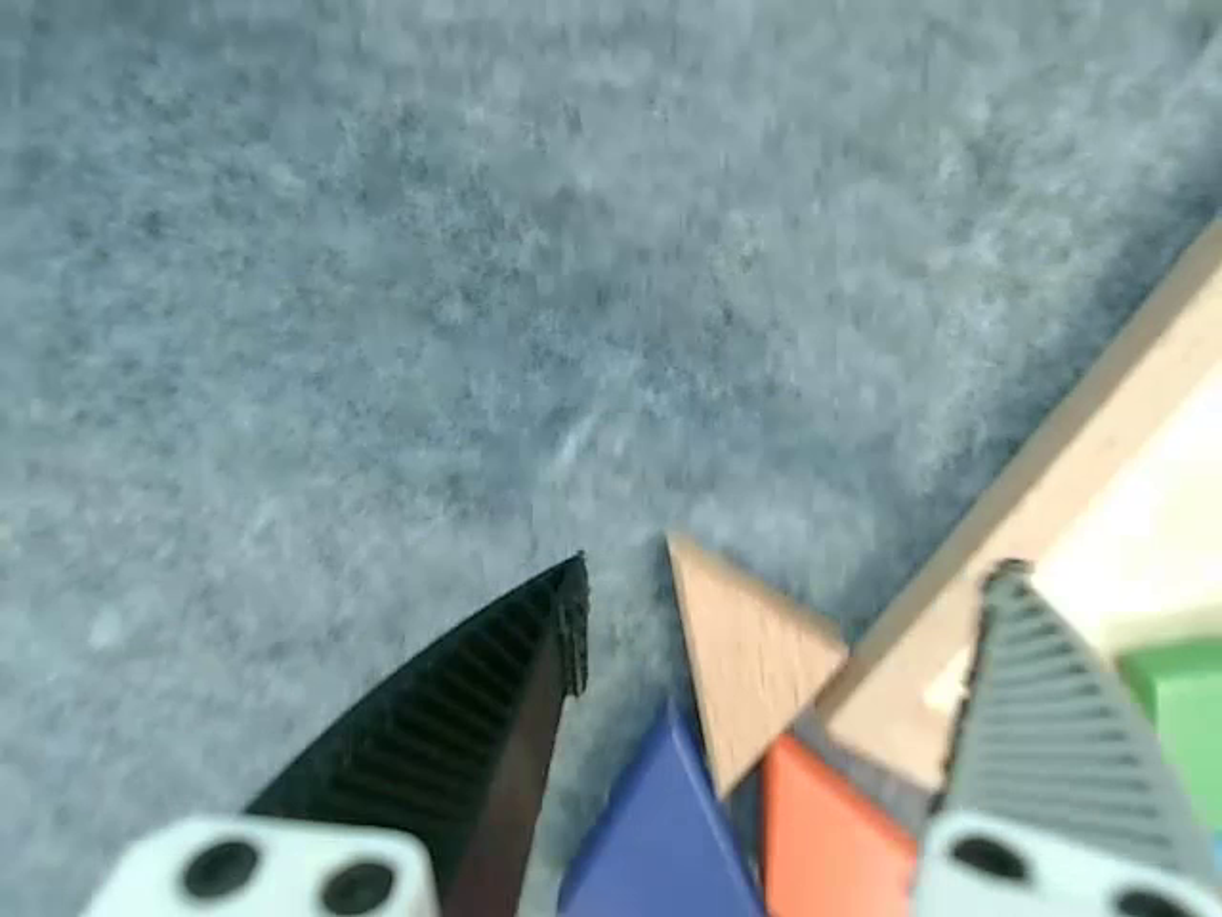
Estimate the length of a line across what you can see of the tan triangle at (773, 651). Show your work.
Actual size ≈ 2.4 cm
Edges: (690, 666), (840, 639)
Size in the image = √((840 - 690)² + (666 - 639)²) = 152 px
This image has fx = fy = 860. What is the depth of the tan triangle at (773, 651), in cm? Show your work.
Distance from the camera = focal length · actual size / size in the image = 860 · 2.4 / 152 = 13.6 cm
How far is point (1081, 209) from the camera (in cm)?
11.8
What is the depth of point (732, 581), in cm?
13.0
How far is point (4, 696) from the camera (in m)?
0.151
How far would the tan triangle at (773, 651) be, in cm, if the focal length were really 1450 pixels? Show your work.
Distance from the camera = focal length · actual size / size in the image = 1450 · 2.4 / 152 = 22.9 cm
